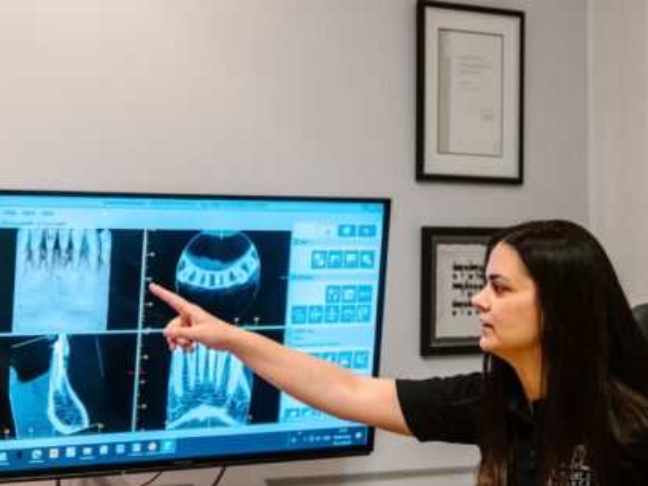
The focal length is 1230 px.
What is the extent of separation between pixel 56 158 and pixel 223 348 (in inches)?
23.2

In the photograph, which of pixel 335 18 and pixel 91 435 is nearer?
pixel 91 435

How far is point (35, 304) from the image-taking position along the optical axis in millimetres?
2311

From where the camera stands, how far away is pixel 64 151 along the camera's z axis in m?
2.63

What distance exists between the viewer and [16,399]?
230 centimetres

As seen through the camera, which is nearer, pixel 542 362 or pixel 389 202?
pixel 542 362

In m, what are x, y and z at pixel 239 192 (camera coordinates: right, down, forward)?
(-0.20, -0.11, 2.84)

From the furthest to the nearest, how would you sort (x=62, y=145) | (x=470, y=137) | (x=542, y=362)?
(x=470, y=137) > (x=62, y=145) > (x=542, y=362)

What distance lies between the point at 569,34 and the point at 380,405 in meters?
1.36

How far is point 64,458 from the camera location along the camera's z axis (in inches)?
93.4

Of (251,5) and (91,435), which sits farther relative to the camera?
(251,5)

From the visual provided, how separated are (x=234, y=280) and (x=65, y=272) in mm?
357

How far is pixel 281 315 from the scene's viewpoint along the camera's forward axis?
2573 mm

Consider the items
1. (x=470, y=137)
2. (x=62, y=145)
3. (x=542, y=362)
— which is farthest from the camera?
(x=470, y=137)

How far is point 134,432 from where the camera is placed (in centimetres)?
244

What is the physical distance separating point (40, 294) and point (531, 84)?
1.53 meters

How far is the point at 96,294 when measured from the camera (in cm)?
237

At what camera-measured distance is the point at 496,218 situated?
320 centimetres

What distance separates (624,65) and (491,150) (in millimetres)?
426

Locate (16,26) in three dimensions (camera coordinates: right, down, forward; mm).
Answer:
(-646, -456, 2584)

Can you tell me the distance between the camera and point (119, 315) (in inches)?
94.3

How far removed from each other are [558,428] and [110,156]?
1148mm

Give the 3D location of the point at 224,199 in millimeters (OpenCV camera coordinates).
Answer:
(-200, -88, 2486)
